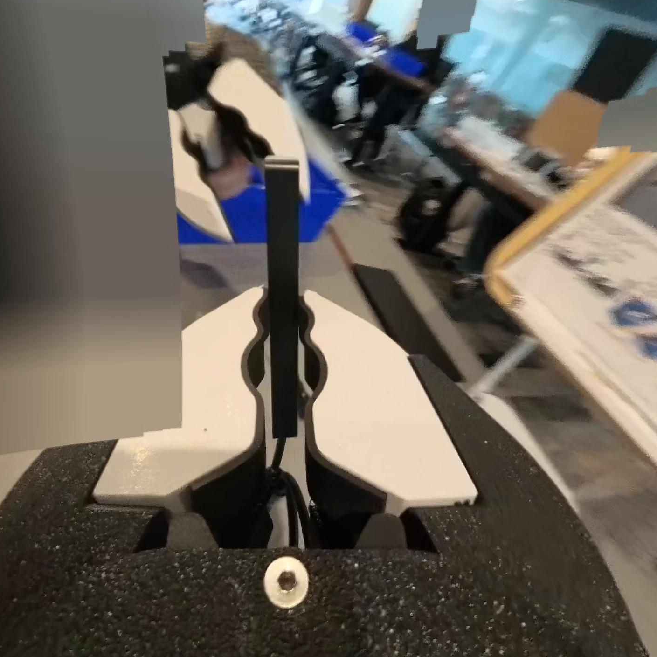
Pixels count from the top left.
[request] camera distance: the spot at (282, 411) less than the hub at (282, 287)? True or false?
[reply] False.
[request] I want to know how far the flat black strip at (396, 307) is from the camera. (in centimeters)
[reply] 64.2 centimetres.
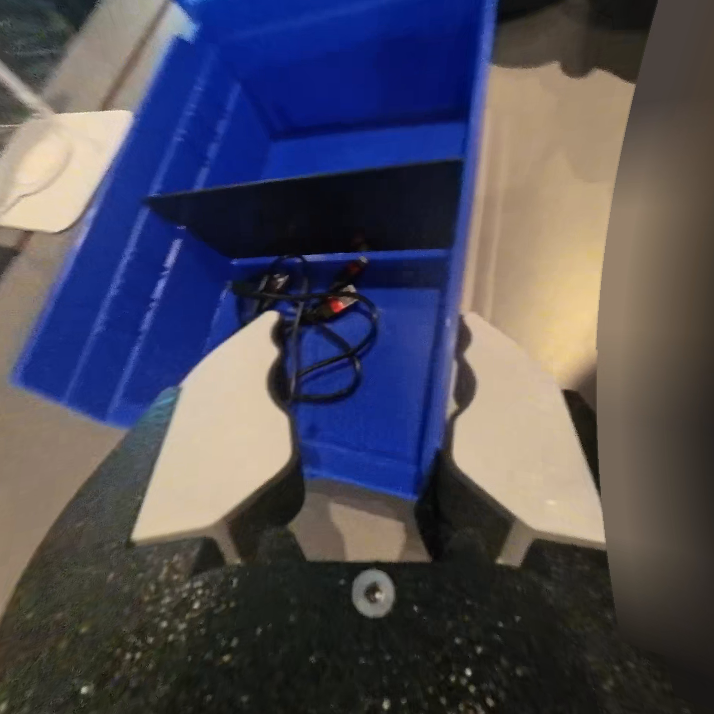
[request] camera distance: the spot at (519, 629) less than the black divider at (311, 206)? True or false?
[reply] True.
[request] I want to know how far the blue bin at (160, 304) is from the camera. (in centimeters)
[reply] 25.6 centimetres.
